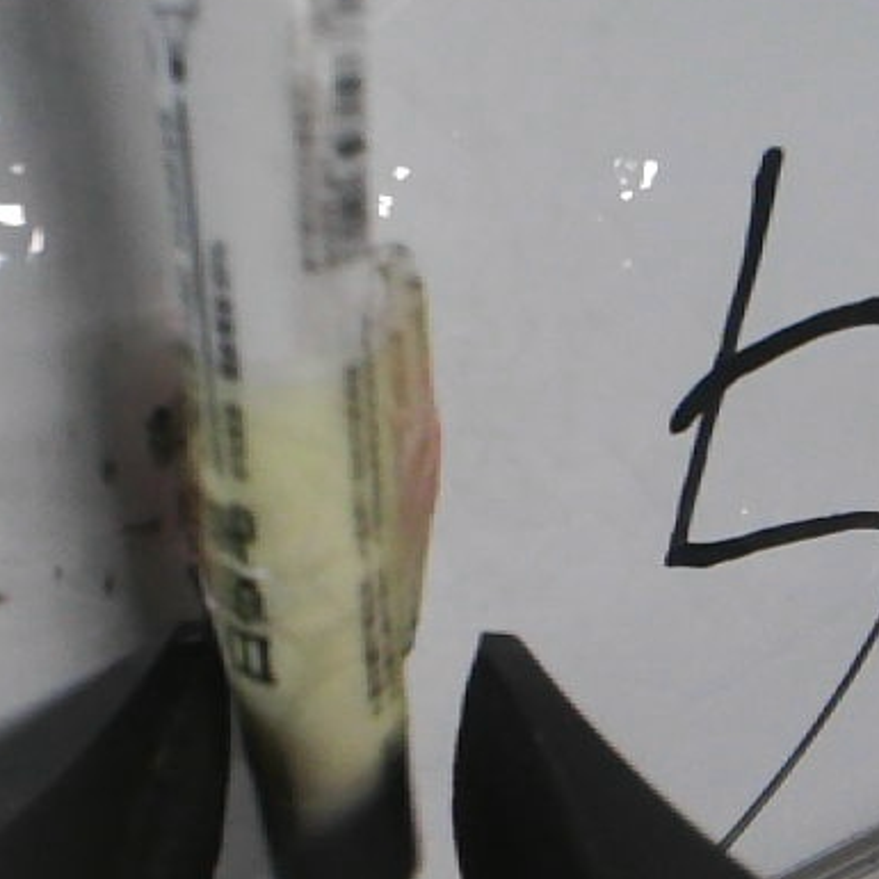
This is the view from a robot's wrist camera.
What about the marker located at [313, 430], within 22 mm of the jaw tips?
No

